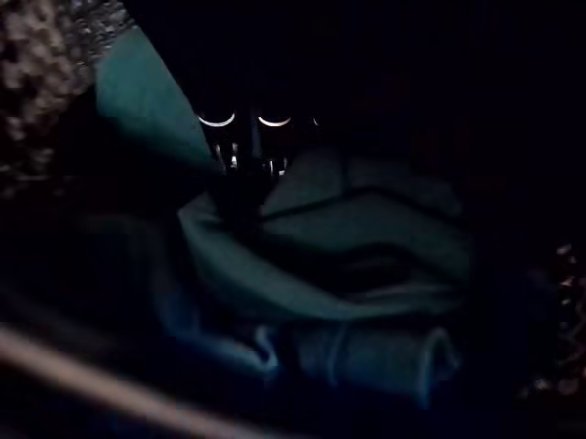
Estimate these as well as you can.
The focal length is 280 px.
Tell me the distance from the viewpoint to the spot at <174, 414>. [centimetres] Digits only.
4.3
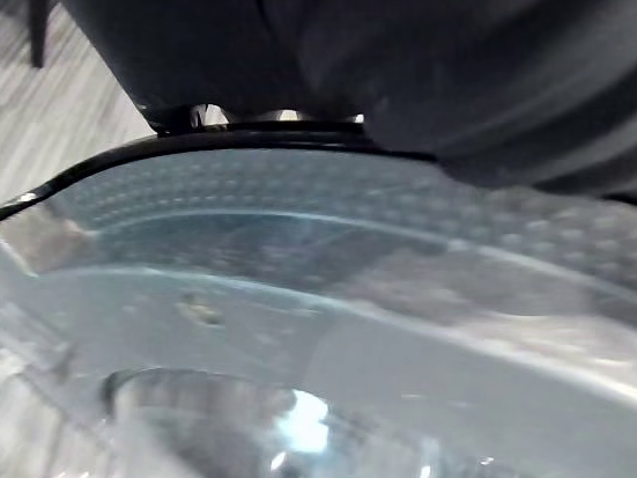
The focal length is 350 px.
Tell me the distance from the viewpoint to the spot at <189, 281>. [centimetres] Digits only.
7.7
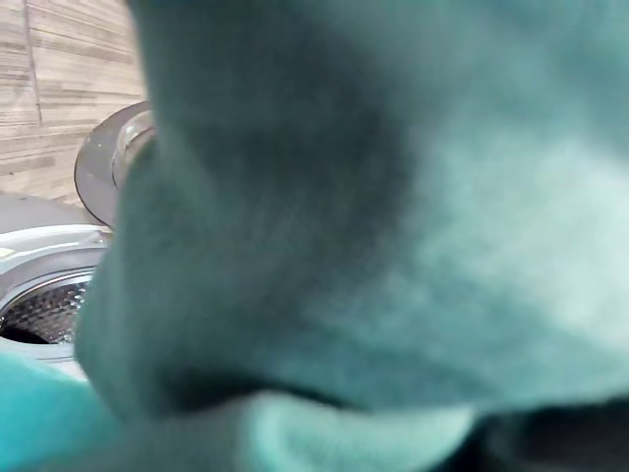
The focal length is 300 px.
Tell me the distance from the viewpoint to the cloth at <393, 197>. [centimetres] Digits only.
5.9
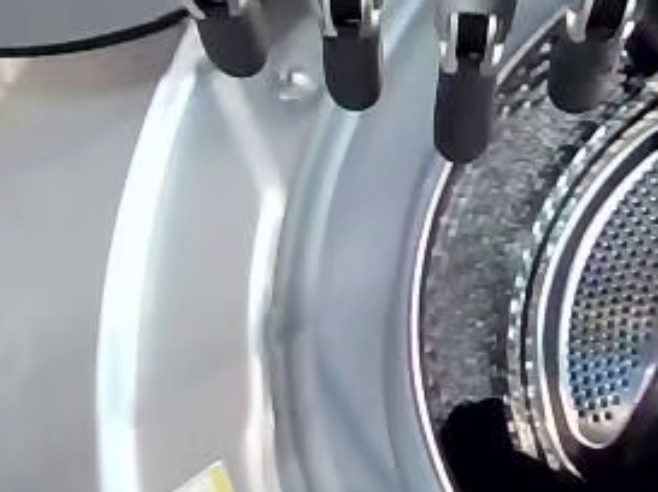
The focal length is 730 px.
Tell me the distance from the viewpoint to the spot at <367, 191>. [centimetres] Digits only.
23.4
